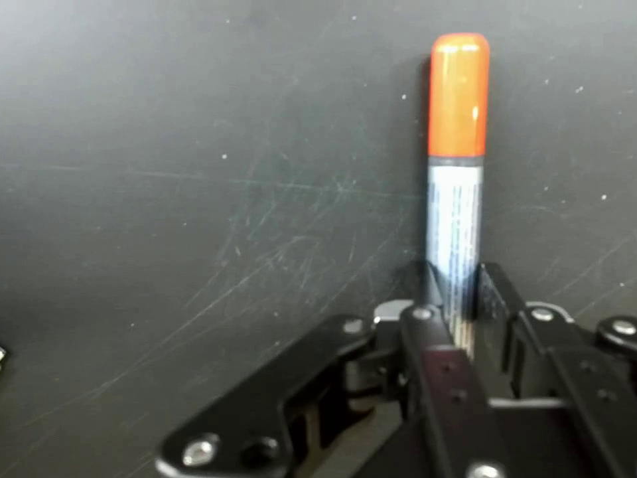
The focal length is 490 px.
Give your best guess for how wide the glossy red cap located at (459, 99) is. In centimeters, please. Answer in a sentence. In reality, the glossy red cap located at (459, 99) is 1.8cm wide.
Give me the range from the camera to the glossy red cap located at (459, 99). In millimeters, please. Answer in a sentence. Relative to the camera, the glossy red cap located at (459, 99) sits at a depth of 151mm.
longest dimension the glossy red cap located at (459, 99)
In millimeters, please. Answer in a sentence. Judging from the image, the glossy red cap located at (459, 99) is about 37mm long.
